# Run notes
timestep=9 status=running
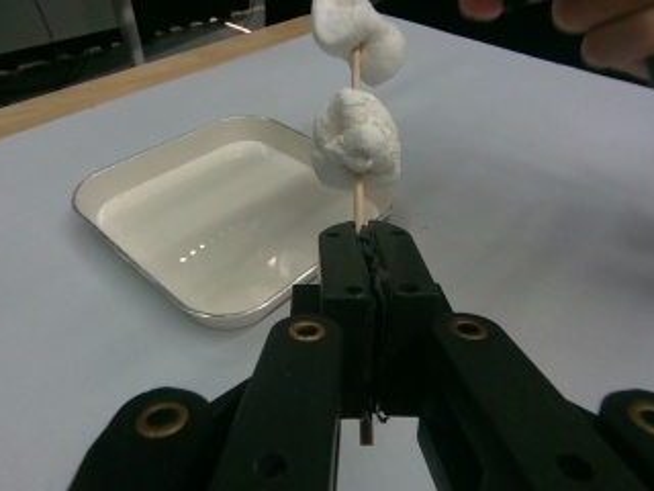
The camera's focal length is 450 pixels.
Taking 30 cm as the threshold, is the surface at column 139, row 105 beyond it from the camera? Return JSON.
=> {"answer": true}
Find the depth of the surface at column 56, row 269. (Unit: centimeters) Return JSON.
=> {"answer_cm": 23.4}
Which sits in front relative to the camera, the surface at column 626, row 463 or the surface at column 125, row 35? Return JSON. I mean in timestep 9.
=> {"answer": "surface at column 626, row 463"}
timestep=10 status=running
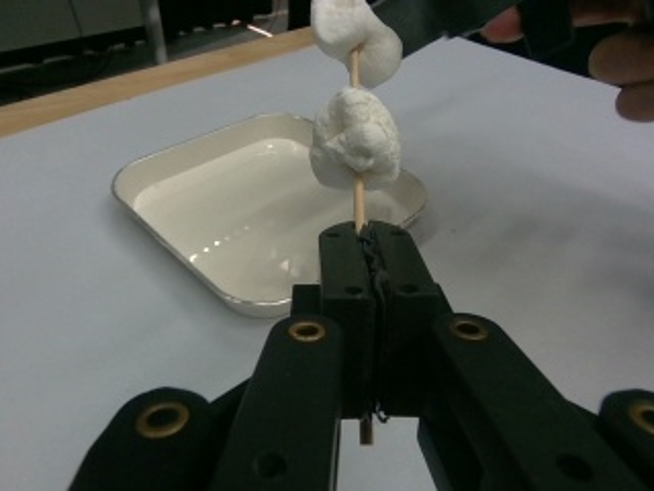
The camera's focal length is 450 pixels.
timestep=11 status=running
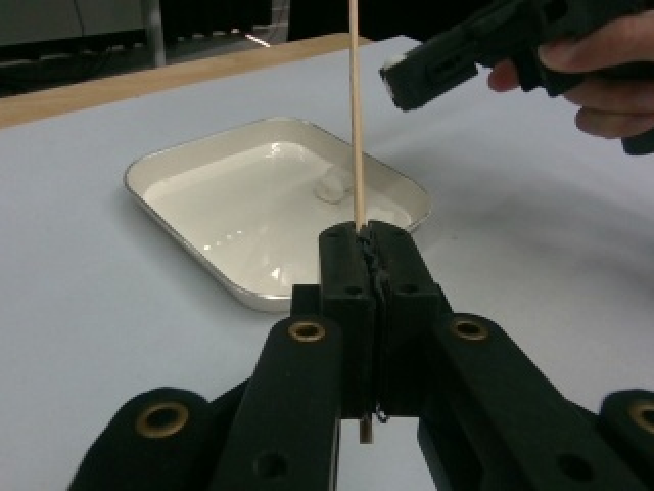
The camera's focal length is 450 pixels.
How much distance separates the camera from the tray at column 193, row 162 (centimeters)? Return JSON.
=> {"answer_cm": 30.2}
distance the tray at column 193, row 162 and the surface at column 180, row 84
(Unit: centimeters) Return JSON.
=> {"answer_cm": 19.1}
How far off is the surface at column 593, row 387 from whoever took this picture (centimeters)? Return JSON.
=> {"answer_cm": 21.4}
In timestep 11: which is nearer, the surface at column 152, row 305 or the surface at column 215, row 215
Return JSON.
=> {"answer": "surface at column 152, row 305"}
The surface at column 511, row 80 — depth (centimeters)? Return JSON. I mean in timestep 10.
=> {"answer_cm": 46.5}
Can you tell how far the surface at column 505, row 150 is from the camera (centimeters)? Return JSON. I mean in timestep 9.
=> {"answer_cm": 34.7}
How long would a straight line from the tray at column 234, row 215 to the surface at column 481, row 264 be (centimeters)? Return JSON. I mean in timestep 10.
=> {"answer_cm": 14.9}
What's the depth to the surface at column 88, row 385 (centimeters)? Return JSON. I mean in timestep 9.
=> {"answer_cm": 18.7}
